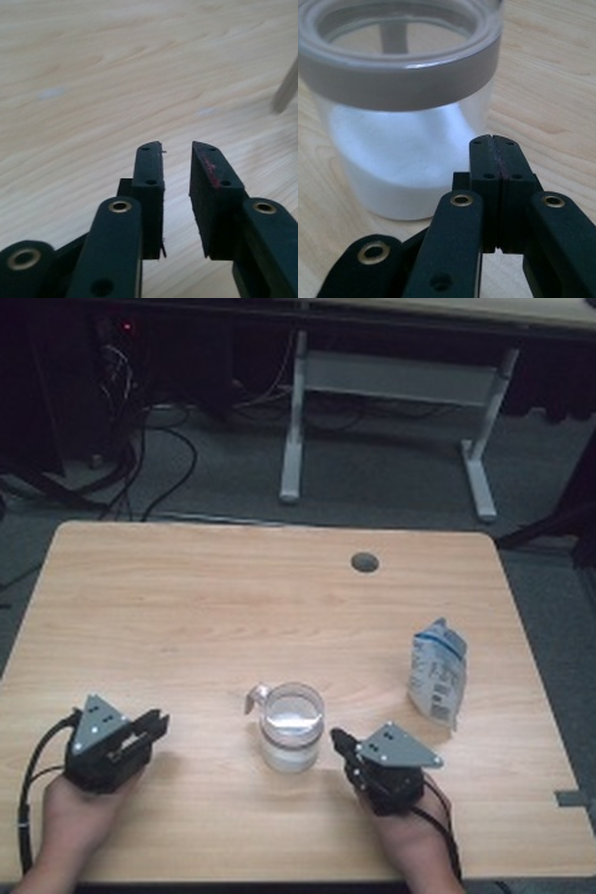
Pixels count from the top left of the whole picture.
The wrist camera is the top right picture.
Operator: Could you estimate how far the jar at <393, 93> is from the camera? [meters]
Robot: 0.083 meters
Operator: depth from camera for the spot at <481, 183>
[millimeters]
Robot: 79 millimeters
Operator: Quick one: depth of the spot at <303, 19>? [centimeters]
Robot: 9.7 centimeters
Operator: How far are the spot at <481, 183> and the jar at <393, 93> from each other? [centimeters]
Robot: 3.8 centimeters
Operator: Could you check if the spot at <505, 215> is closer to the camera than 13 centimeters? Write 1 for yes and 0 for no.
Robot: 1
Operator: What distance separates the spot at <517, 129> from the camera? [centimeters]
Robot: 19.7 centimeters
